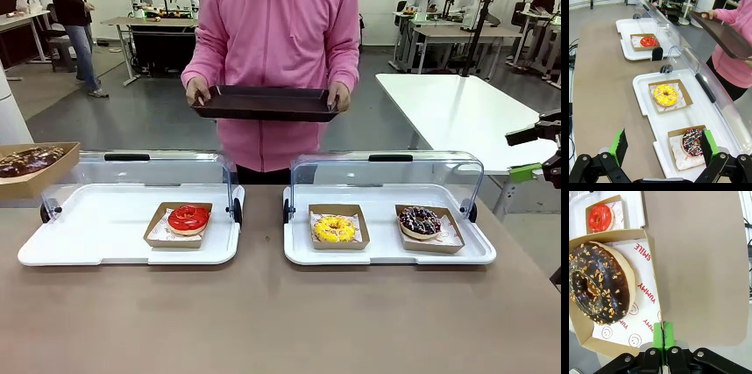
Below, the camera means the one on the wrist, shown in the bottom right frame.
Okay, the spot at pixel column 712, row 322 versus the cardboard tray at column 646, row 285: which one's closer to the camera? The cardboard tray at column 646, row 285.
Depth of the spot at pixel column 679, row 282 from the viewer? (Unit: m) 0.438 m.
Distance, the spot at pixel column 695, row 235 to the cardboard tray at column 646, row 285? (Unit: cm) 27.3 cm.
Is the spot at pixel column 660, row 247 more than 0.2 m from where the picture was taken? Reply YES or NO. YES.
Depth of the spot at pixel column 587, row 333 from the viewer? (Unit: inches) 8.6 in.
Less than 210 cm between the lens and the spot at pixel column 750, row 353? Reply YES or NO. YES.
